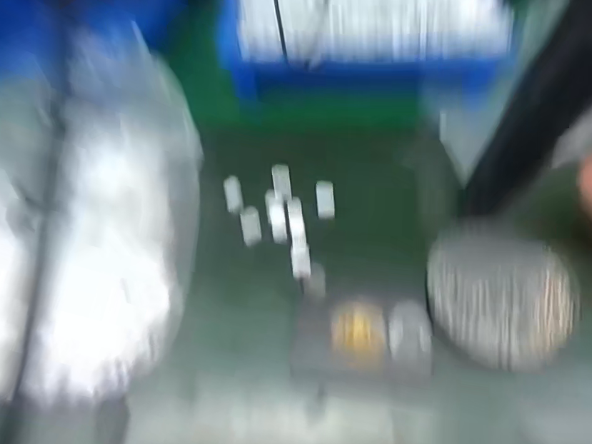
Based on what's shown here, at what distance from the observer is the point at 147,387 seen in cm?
34.4

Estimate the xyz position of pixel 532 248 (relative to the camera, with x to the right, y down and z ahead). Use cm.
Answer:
(20.3, 2.2, 37.4)

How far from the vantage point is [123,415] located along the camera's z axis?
13.24 inches

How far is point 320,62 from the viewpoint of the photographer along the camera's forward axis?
0.455 m

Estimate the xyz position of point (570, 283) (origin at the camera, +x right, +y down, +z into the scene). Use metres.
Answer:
(0.220, 0.050, 0.350)

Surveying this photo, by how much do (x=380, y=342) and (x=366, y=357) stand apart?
16mm

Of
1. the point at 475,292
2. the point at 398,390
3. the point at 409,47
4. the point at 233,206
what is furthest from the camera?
the point at 409,47

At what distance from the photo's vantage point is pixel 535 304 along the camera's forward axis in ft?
1.152

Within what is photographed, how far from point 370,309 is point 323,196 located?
0.129 m

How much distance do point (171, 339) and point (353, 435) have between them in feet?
0.538

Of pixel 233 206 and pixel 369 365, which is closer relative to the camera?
pixel 369 365

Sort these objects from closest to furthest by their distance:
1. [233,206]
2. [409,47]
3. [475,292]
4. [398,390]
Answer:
[398,390] → [475,292] → [233,206] → [409,47]

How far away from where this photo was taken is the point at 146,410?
335mm

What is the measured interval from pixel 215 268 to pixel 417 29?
0.317 meters

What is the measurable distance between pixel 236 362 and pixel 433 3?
1.300 ft

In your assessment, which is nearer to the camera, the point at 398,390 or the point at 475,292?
the point at 398,390

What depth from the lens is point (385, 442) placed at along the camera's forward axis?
0.317 meters

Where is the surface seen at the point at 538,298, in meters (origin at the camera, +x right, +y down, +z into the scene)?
(0.196, 0.061, 0.353)

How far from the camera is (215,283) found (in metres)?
0.391

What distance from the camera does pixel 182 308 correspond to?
37.8 cm

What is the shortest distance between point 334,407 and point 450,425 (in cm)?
8.8

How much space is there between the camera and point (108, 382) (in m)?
0.345
